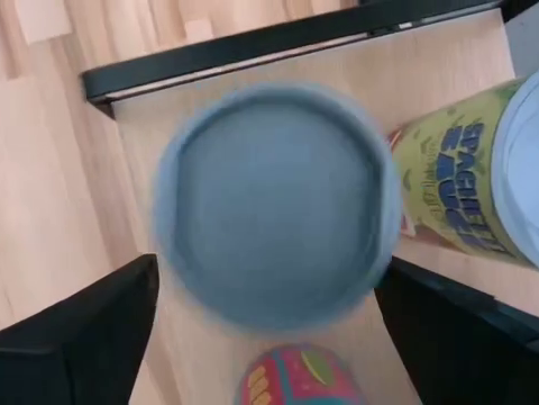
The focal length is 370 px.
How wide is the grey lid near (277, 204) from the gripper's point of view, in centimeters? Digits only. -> 6.7
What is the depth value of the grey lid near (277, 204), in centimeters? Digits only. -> 10.3
